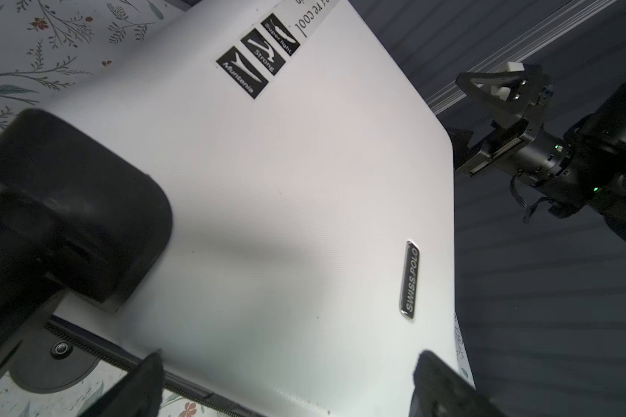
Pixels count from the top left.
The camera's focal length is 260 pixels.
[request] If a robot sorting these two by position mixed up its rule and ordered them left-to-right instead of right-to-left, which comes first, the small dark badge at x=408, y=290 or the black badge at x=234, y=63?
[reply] the black badge
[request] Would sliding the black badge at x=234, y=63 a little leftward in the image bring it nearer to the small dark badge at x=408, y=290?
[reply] no
